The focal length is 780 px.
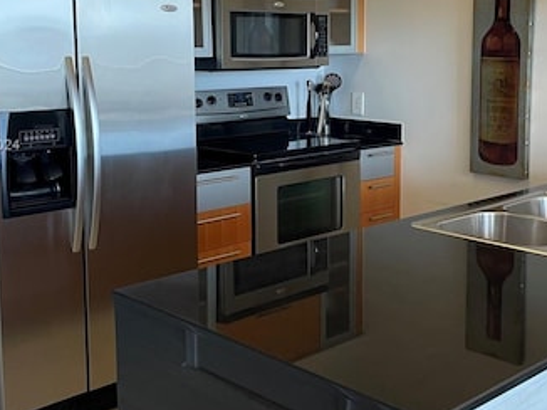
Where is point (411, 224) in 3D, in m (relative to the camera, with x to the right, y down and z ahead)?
(0.44, 0.06, 2.49)

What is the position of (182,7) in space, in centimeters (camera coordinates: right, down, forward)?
(-37, -80, 318)

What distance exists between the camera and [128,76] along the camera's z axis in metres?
3.06

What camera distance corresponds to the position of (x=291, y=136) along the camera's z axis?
15.1 feet

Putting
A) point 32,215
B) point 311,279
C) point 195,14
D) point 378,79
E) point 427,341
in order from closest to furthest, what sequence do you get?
1. point 427,341
2. point 311,279
3. point 32,215
4. point 195,14
5. point 378,79

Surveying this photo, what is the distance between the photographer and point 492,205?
2705mm

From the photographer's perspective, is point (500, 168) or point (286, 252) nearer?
point (286, 252)

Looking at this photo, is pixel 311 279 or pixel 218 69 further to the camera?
pixel 218 69

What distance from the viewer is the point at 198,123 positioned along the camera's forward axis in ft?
13.8

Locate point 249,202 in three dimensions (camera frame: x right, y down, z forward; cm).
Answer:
(-11, -2, 379)

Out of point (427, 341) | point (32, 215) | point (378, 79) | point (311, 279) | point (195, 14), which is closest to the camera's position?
point (427, 341)

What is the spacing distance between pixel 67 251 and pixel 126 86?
25.9 inches

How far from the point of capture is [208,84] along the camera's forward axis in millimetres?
4241

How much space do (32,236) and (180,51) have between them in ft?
3.01

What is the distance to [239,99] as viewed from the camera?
4357 mm

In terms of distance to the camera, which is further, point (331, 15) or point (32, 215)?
point (331, 15)

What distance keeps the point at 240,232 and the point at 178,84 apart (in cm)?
88

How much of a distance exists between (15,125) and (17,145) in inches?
2.8

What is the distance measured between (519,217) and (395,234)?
525 millimetres

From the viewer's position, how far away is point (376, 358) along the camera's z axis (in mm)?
1449

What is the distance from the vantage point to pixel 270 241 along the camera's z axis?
3.91 meters

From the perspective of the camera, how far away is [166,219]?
130 inches

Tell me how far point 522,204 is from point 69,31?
1.75m
